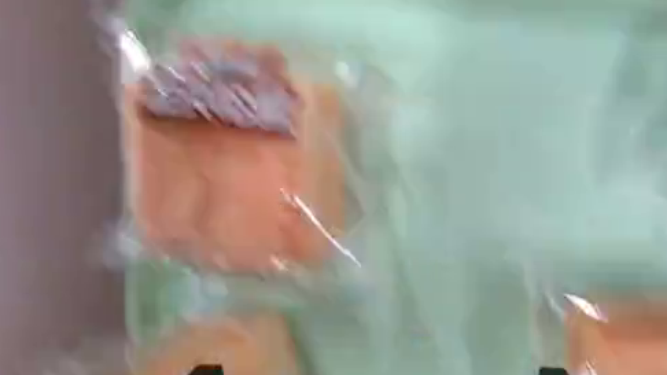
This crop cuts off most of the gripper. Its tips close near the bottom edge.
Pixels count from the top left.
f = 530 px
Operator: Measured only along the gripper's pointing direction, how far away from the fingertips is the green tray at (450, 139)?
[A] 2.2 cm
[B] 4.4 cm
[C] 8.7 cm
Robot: [C] 8.7 cm
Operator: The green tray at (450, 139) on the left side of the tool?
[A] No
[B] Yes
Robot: [A] No
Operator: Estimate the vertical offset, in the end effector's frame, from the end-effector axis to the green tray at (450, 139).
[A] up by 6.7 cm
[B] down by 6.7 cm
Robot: [A] up by 6.7 cm
